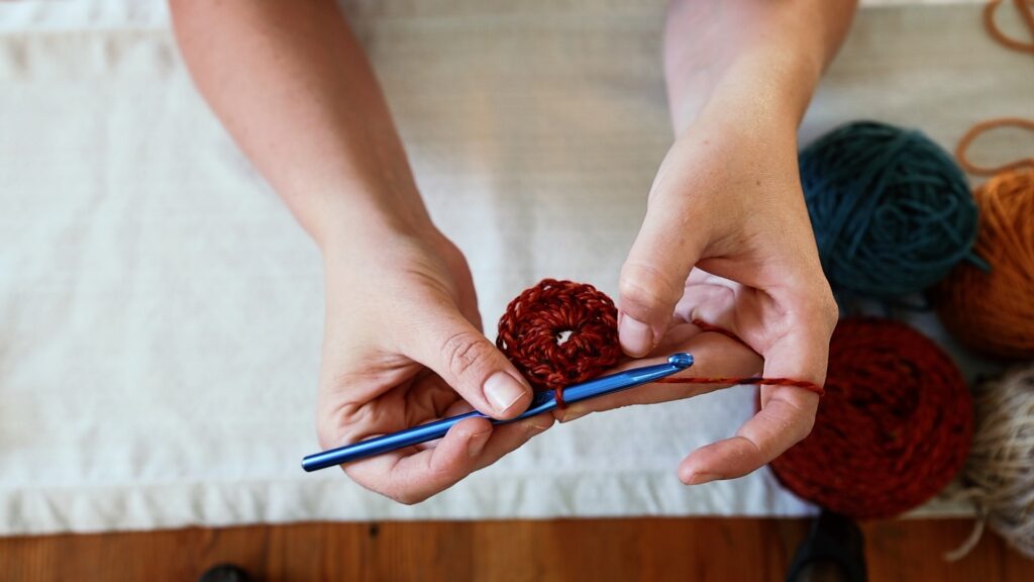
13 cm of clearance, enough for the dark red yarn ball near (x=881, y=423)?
Yes
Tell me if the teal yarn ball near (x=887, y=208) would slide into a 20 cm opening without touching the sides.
Yes
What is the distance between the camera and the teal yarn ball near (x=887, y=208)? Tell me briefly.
Roughly 47.8 cm from the viewpoint.
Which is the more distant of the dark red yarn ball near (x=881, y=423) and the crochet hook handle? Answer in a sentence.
The dark red yarn ball, it's more distant.
